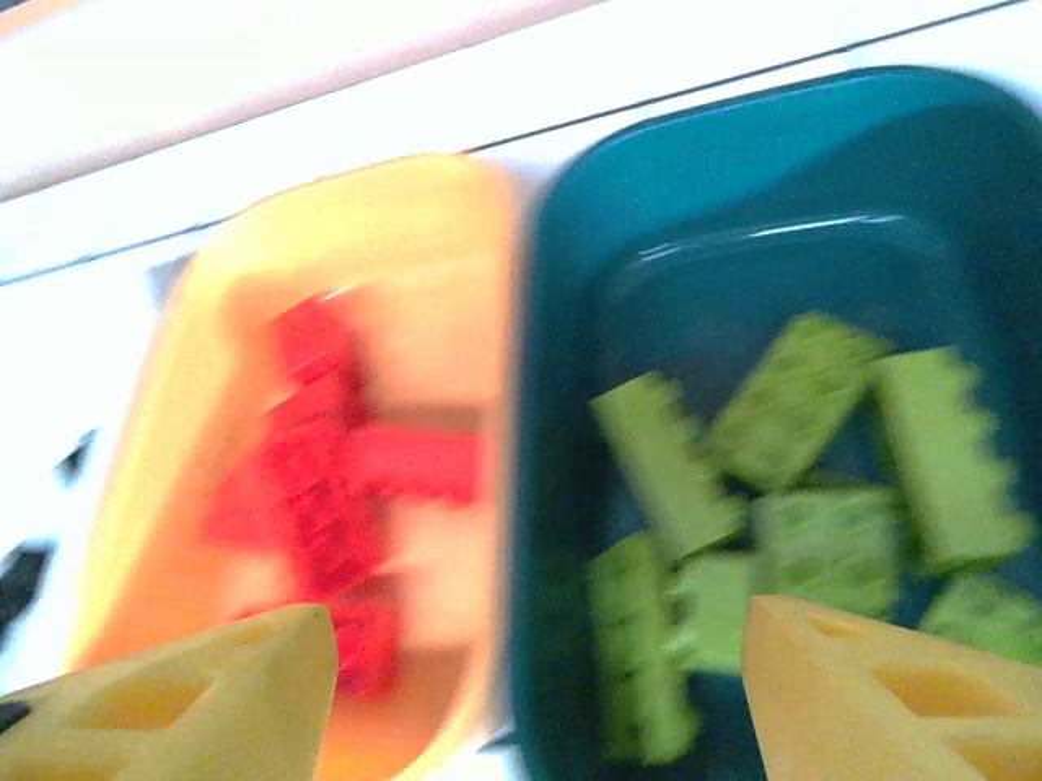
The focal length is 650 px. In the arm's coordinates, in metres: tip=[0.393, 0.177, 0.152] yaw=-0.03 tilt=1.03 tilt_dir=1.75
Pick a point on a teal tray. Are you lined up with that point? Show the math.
Teal tray: pixel (733, 178)
Where the gripper would land, going straight down: (661, 702)
Error right in the picture ~ 0.053 m
Error up in the picture ~ 0.182 m
Picture right, in the arm's axes = (cos(yaw), sin(yaw)) = (cos(-0.03), sin(-0.03)) = (1.000, -0.030)
Picture up, in the arm's axes = (-sin(yaw), cos(yaw)) = (0.030, 1.000)
Move = error right * picture right + error up * picture up = 0.053 * (1.000, -0.030) + 0.182 * (0.030, 1.000) = (0.058, 0.180) m
Target = tip + move = (0.393, 0.177) + (0.058, 0.180) = (0.451, 0.357) m
Length of the move = sqrt(0.058**2 + 0.180**2) = 0.189 m
Lined up (within 0.02 m)? 0.189 >= 0.02, so no
